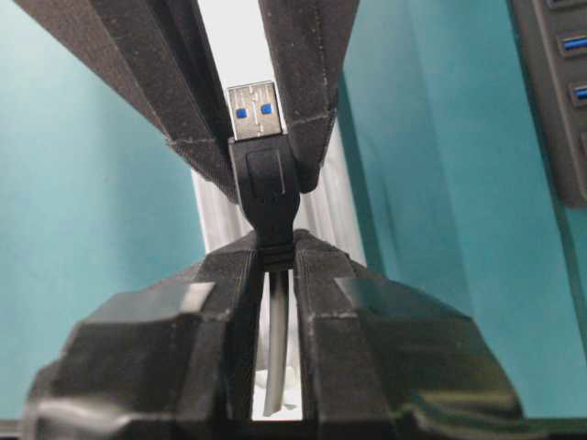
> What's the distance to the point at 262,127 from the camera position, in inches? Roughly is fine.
I'd estimate 6 in.
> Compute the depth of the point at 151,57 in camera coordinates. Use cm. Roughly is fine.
Roughly 10 cm.
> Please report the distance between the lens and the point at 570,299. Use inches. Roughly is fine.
It's about 10 in away.
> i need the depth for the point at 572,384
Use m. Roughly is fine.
0.25 m.
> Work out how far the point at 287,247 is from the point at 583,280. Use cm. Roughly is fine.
Approximately 16 cm.
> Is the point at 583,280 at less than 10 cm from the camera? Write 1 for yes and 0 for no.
0
